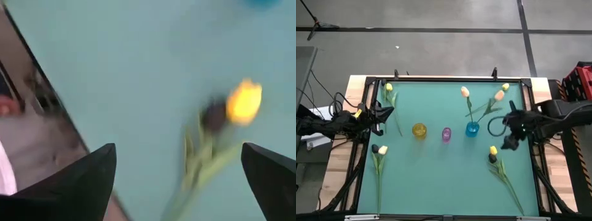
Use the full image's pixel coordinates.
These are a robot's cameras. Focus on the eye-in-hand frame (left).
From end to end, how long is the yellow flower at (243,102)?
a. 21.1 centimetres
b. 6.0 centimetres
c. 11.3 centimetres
b
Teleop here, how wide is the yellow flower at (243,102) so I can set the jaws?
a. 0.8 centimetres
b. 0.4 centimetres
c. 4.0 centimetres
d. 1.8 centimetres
c
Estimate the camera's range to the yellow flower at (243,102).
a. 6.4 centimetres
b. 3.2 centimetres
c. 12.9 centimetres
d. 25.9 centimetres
d
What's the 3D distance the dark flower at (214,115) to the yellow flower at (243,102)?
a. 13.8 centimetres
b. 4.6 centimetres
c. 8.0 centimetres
b
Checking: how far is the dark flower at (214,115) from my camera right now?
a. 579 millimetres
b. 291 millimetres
b
